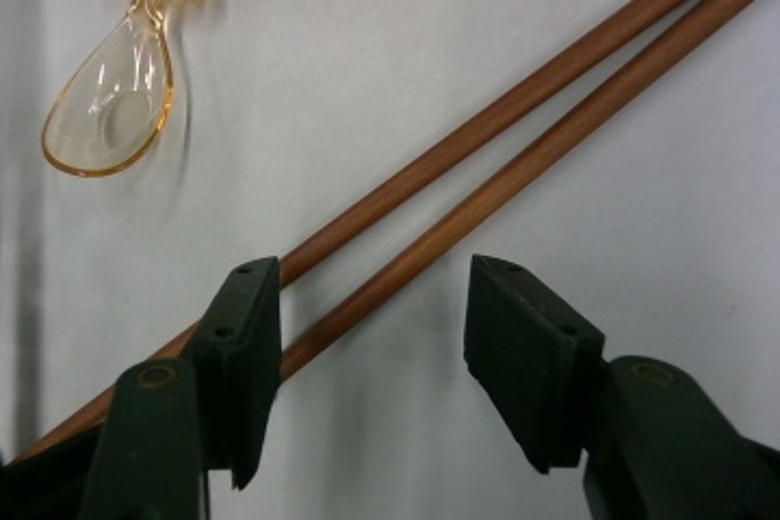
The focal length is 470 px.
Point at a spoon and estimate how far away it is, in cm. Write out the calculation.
Location: (109, 111)
Edge pixels: (65, 172), (164, 40)
Apparent size = sqrt((164 - 65)^2 + (172 - 40)^2) = 165 px
True size: about 4.4 cm
Depth = focal length * true size / apparent size = 470 * 4.4 / 165 = 12.5 cm
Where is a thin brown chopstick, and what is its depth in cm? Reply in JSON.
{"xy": [609, 31], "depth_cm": 10.8}
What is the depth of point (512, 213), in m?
0.114
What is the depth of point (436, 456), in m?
0.117
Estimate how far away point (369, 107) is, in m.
0.118
